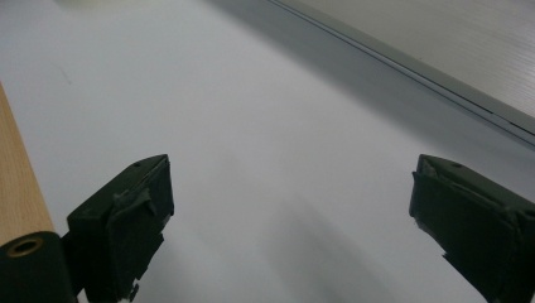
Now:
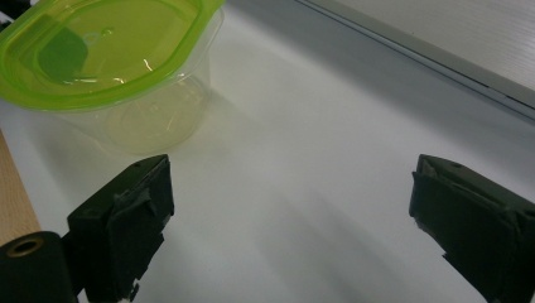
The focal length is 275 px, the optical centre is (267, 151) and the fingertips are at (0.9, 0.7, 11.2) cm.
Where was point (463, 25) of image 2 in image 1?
[468, 53]
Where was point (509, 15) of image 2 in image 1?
[511, 45]
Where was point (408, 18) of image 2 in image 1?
[415, 43]
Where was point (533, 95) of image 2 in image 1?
[534, 122]
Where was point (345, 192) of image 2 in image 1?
[343, 198]
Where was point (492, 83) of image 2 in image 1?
[497, 110]
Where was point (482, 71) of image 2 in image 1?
[486, 98]
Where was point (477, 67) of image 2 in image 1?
[482, 94]
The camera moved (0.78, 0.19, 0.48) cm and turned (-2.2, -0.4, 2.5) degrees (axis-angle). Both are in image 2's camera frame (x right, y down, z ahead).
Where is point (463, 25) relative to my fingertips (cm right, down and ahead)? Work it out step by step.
Same point in image 1: (468, 53)
Lens distortion: small
Corrected for the turn = (468, 53) rotated by (2.2, 0.4, -2.5) degrees = (469, 31)
Disparity in x = 469 - 463 = 6 px, too small to triangulate
Estimated depth ≈ 18.2 cm
Right of the camera ≈ 13.2 cm
Down from the camera ≈ -8.4 cm
Offset = (right, down, depth) - fingertips = (13.2, -8.4, 18.2) - (0.9, 0.7, 11.2) = (12.3, -9.1, 7.0) cm
Would the fingertips close on that exact spot? no
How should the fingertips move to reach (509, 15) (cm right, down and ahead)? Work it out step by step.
Same point in image 1: (511, 45)
Lens distortion: small
Corrected for the turn = (511, 45) rotated by (2.2, 0.4, -2.5) degrees = (513, 21)
Disparity in y = 21 - 15 = 6 px, too small to triangulate
Estimated depth ≈ 18.4 cm
Right of the camera = (x - centre x) × depth / focal length = (509 - 267) × 18.4 / 275 = 16.2 cm
Down from the camera = (y - centre y) × depth / focal length = (15 - 151) × 18.4 / 275 = -9.1 cm
Offset = (right, down, depth) - fingertips = (16.2, -9.1, 18.4) - (0.9, 0.7, 11.2) = (15.3, -9.8, 7.2) cm
Would the fingertips close on that exact spot? no
